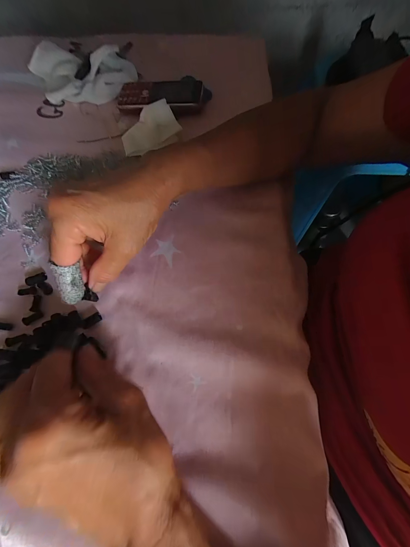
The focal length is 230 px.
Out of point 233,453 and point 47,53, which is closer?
point 233,453

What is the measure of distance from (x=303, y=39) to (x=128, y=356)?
0.79m

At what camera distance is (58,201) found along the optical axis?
17.0 cm

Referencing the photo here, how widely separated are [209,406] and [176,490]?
0.07 m

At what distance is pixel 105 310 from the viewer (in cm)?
23.3

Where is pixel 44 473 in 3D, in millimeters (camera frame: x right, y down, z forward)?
(-80, 99, 116)

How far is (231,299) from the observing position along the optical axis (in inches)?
9.23

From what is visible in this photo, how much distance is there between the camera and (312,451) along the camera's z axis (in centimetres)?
18.7

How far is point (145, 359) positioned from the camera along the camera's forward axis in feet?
0.70

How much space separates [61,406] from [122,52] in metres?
0.57

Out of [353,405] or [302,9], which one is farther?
[302,9]

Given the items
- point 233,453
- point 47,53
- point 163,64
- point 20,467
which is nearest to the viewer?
point 20,467

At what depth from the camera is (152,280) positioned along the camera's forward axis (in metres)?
0.24

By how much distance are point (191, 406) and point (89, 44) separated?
57.7 cm

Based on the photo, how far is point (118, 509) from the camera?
121mm

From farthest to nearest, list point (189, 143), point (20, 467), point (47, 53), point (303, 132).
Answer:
point (47, 53) > point (303, 132) > point (189, 143) > point (20, 467)

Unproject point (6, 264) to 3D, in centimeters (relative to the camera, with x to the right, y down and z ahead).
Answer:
(-21.6, -1.0, 25.5)

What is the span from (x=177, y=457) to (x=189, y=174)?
235 millimetres

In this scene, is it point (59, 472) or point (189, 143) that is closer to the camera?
point (59, 472)

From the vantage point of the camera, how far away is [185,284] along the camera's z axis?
0.797ft

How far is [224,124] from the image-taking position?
253mm

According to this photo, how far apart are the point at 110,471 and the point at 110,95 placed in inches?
16.84

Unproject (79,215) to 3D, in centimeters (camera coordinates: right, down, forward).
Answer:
(-9.3, -4.3, 17.4)
